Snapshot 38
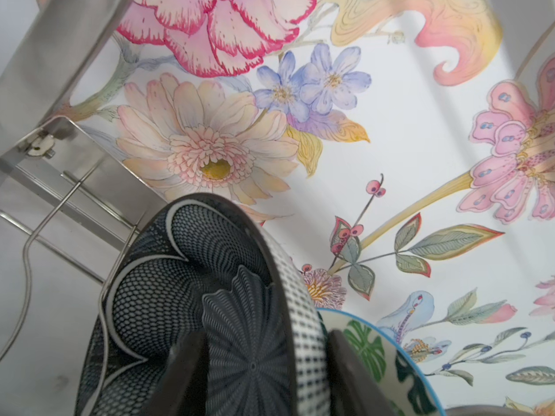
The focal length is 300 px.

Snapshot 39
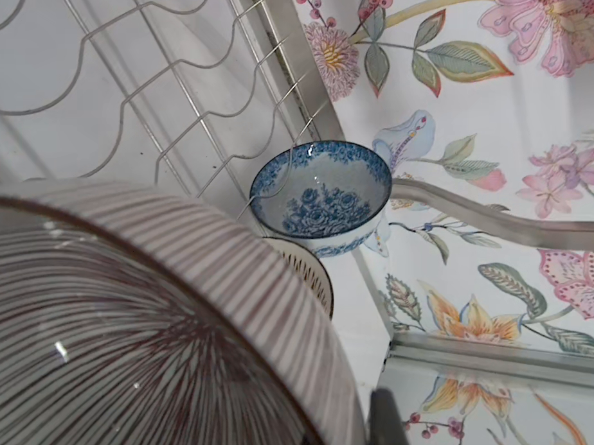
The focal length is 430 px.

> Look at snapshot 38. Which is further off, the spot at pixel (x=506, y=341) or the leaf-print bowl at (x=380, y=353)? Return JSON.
{"result": "spot at pixel (x=506, y=341)"}
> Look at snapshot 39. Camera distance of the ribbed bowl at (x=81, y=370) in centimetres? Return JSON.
{"result_cm": 13.2}
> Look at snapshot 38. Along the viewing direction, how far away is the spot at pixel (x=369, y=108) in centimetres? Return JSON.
{"result_cm": 21.7}
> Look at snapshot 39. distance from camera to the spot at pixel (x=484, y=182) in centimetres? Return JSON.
{"result_cm": 48.5}
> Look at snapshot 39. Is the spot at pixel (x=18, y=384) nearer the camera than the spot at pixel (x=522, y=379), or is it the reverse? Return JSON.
{"result": "spot at pixel (x=18, y=384)"}
